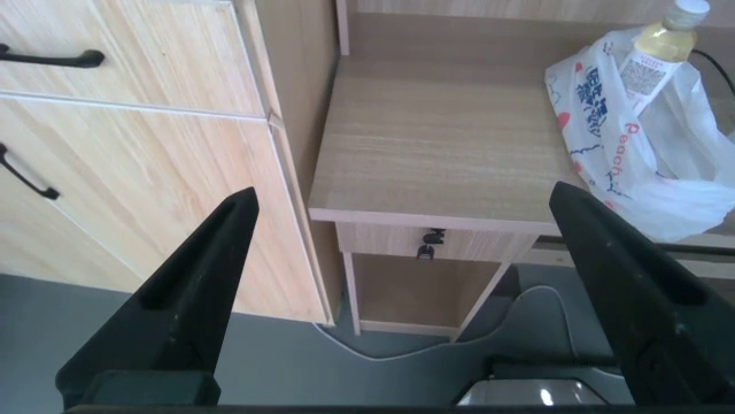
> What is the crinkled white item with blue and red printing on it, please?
It is a plastic bag.
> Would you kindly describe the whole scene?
The view looks down on light wood-grain furniture, with a cabinet with black handles on the left and a desk-like surface beside it. A white plastic bag with a bottle of yellowish liquid sits on the right of that surface. Below are a small open compartment and a grey floor with a pale cable running across it, and two dark gripper fingers reach in from the sides.
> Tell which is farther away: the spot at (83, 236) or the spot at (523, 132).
The spot at (83, 236).
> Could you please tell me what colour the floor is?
Grey or blue-grey.
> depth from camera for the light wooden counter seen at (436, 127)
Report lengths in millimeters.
Approximately 577 mm.
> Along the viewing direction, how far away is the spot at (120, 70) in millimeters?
Approximately 400 mm.
